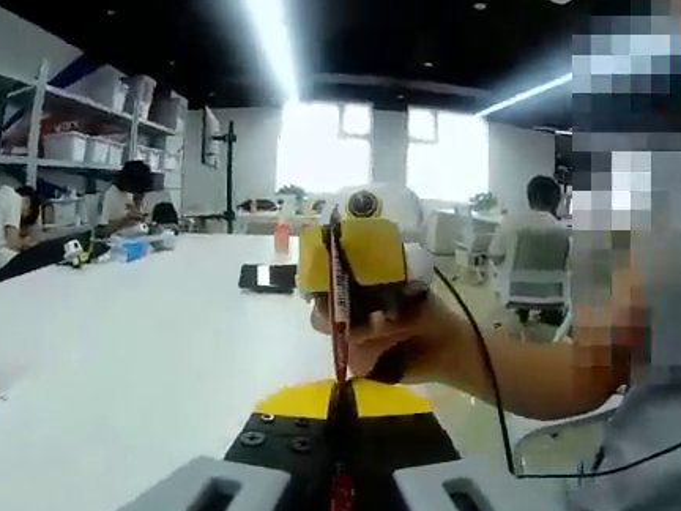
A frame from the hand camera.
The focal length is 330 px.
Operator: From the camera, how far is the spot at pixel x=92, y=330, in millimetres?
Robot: 522
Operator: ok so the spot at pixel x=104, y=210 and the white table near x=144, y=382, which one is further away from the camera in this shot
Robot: spot at pixel x=104, y=210
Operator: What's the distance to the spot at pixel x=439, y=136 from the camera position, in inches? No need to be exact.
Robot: 194
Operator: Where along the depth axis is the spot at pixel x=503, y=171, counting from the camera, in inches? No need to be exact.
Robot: 193
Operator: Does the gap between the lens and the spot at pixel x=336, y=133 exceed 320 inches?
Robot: no
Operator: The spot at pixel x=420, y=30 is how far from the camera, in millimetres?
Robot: 2630
